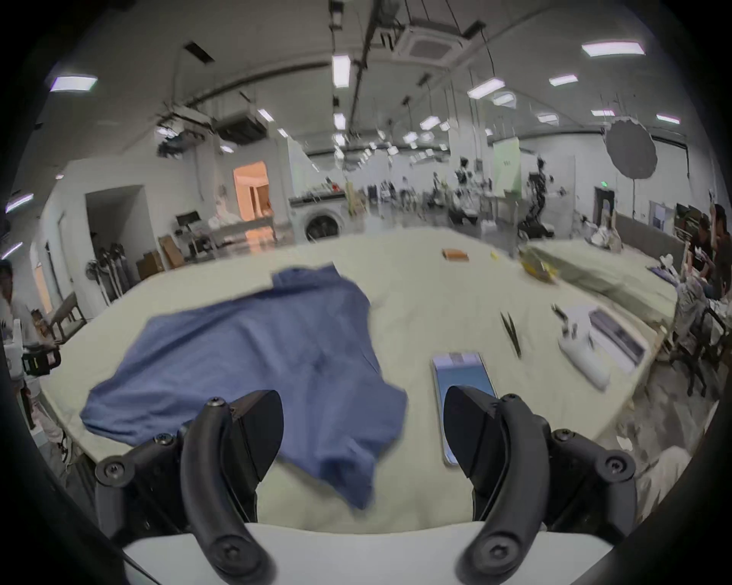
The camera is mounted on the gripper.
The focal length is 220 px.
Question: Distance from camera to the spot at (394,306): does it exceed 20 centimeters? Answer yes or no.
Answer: yes

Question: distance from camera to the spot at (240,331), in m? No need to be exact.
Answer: 0.41 meters

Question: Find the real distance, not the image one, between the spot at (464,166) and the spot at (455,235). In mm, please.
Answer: 4350 millimeters

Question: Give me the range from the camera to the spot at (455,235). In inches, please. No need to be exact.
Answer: 40 inches

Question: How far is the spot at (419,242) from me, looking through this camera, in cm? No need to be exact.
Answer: 92 centimeters

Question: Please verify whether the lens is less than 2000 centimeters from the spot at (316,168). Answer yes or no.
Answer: yes

